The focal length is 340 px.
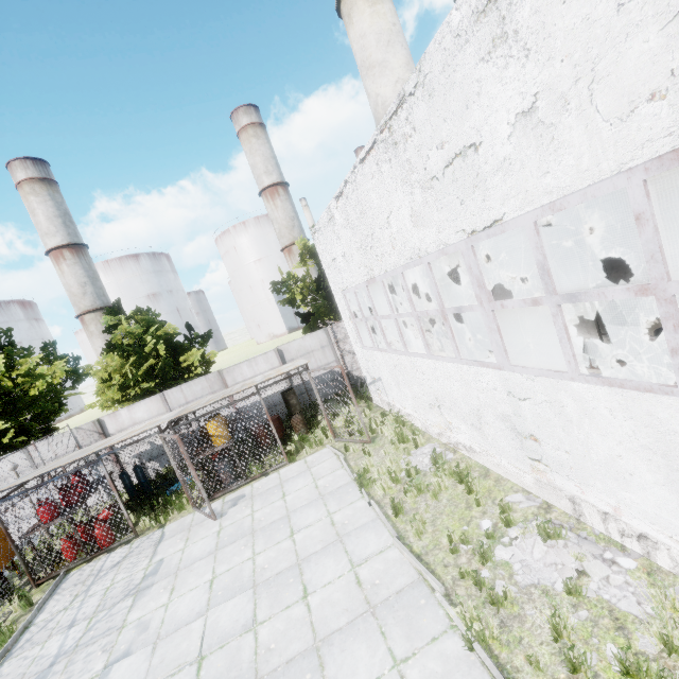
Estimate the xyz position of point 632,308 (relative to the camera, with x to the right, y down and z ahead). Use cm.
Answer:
(746, -80, 863)

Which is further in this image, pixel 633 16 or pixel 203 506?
pixel 203 506

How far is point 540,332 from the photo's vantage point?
11.8m

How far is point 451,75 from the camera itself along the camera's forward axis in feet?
15.8

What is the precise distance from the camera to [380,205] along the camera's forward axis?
8.09 m

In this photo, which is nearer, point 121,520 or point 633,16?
point 633,16

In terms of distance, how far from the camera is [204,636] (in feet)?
21.0

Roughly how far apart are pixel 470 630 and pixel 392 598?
1626 millimetres

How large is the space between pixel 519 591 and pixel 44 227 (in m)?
71.8

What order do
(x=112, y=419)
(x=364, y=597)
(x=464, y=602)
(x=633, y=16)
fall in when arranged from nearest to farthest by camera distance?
(x=633, y=16) → (x=464, y=602) → (x=364, y=597) → (x=112, y=419)

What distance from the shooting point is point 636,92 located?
3064 mm

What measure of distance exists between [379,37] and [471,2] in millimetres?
15323

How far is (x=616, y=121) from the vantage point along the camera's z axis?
327 cm

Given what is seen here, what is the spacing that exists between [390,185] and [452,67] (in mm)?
2664

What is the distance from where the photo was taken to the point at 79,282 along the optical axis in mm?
54469

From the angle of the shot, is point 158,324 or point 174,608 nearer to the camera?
point 174,608

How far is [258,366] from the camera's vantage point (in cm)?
1733

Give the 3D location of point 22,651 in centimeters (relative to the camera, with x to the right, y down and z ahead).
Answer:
(-730, 720, 782)

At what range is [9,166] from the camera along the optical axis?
171 ft

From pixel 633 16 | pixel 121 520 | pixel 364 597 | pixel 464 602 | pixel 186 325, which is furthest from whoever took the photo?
pixel 186 325

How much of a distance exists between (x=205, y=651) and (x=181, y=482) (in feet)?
20.2

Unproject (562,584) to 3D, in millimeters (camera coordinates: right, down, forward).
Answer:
(3245, 3554, 4934)

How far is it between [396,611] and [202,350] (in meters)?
14.9
